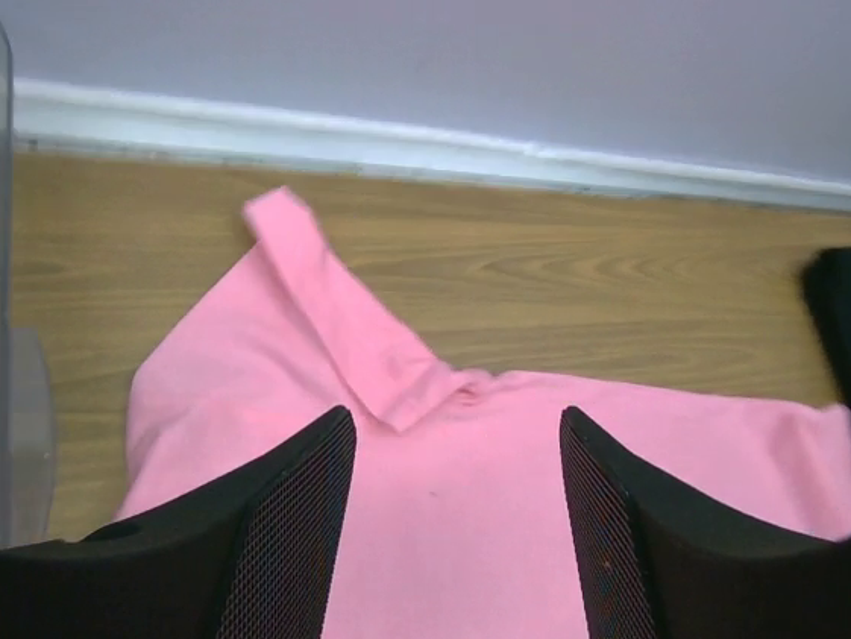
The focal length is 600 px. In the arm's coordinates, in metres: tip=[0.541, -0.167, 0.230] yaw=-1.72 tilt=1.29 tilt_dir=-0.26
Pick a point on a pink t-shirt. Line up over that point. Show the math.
Pink t-shirt: pixel (455, 601)
Where the gripper would land: (334, 507)
Error right in the image ≈ 0.073 m
Error up in the image ≈ -0.051 m
Image right, in the arm's axes = (cos(yaw), sin(yaw)) = (cos(-1.72), sin(-1.72)) = (-0.149, -0.989)
Image up, in the arm's axes = (-sin(yaw), cos(yaw)) = (0.989, -0.149)
Move = error right × image right + error up × image up = 0.073 × (-0.149, -0.989) + (-0.051) × (0.989, -0.149) = (-0.061, -0.065) m
Target = tip + move = (0.541, -0.167) + (-0.061, -0.065) = (0.480, -0.232) m
Length of the move = √((-0.061)² + (-0.065)²) = 0.089 m
Lined up before moving (within 0.02 m)? 0.089 ≥ 0.02, so no
